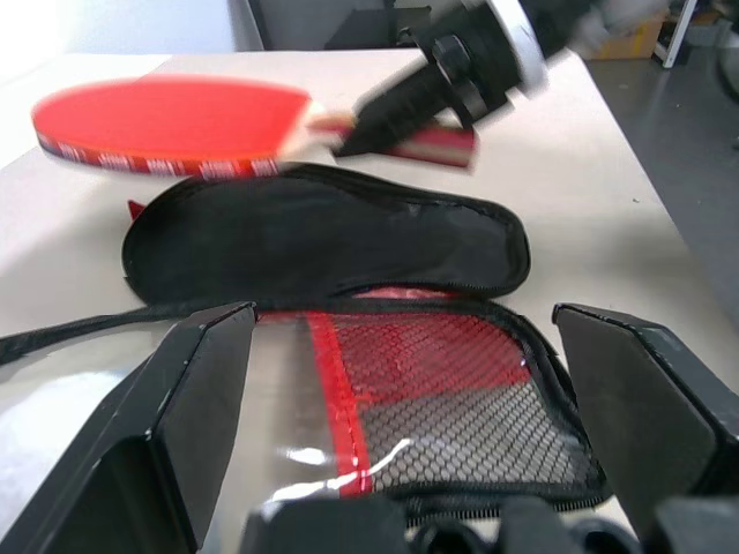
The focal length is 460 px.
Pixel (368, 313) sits 240 mm from the camera.
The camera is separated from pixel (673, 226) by 300 mm.
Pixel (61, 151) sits 233 mm from the camera.
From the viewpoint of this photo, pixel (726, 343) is 229 mm away.
